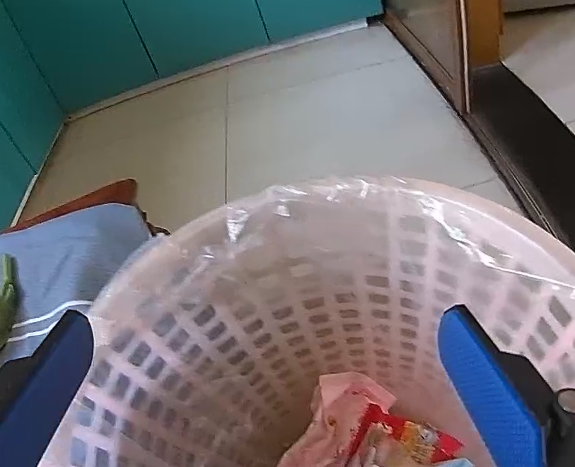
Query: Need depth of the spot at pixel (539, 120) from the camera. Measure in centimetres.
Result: 90.6 cm.
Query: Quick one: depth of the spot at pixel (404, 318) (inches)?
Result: Its depth is about 11.9 in.
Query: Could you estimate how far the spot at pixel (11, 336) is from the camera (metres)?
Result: Approximately 0.296 m.
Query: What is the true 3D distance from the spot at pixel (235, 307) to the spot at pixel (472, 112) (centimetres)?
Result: Somewhere around 91.4 cm.
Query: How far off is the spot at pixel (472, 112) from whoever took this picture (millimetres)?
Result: That's 978 mm.
